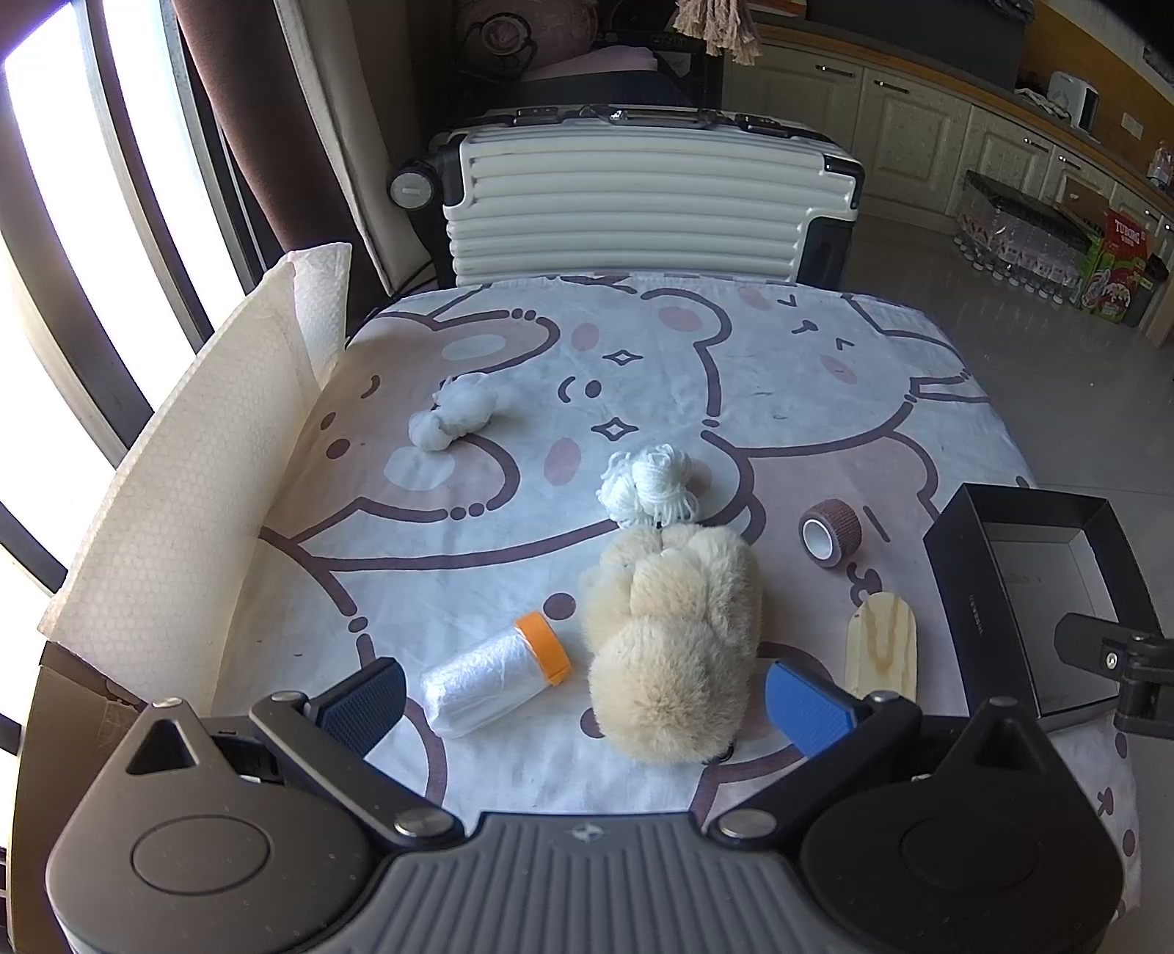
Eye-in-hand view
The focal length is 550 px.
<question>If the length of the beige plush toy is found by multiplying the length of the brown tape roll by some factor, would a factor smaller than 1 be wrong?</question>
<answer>yes</answer>
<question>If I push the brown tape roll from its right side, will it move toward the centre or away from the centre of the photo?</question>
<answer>toward the centre</answer>
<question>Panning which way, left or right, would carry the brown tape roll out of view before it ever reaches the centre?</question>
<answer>left</answer>
